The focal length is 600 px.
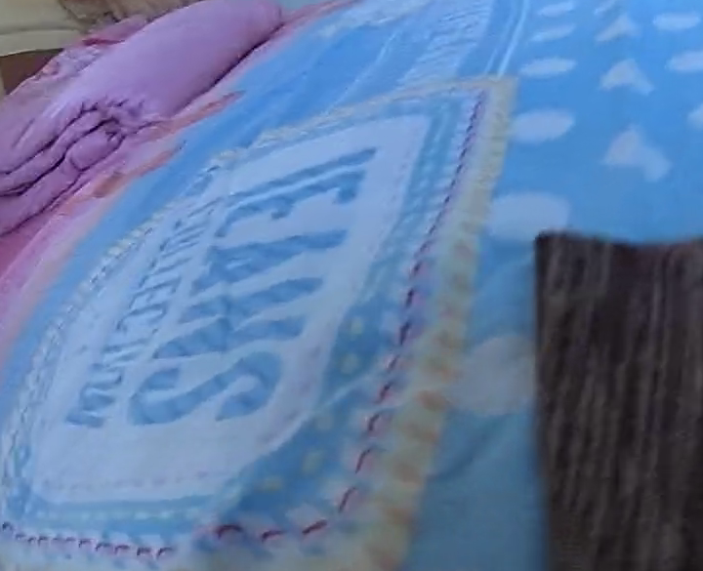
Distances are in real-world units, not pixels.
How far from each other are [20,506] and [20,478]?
0.070 feet

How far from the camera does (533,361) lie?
0.15 metres

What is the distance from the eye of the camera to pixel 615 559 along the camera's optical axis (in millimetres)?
95

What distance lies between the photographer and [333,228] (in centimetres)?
25.9

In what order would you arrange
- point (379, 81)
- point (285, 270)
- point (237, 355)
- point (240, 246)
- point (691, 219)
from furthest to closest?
point (379, 81) → point (240, 246) → point (285, 270) → point (237, 355) → point (691, 219)

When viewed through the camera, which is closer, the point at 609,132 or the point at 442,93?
the point at 609,132

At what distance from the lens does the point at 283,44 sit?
0.77 m

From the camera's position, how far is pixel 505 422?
13.9 cm

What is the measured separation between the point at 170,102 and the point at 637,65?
626mm

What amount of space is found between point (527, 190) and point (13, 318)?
0.42m

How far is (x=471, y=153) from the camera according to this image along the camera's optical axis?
256mm

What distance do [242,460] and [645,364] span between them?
119 mm

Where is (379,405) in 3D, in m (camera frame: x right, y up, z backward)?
(0.008, -0.033, -0.163)

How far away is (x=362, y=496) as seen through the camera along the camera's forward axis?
0.14m

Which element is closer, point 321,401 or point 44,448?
point 321,401

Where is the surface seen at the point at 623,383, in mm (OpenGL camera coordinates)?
(62, -21, -125)

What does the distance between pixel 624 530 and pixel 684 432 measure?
1.02 inches

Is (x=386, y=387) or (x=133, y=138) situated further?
(x=133, y=138)

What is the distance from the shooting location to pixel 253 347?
0.22 m

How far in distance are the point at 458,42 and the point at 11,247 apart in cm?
63.6

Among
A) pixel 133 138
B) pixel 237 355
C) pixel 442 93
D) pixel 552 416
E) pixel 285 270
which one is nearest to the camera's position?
pixel 552 416

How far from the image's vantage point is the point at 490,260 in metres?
0.19

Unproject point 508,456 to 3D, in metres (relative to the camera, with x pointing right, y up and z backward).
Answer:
(0.036, -0.039, -0.131)
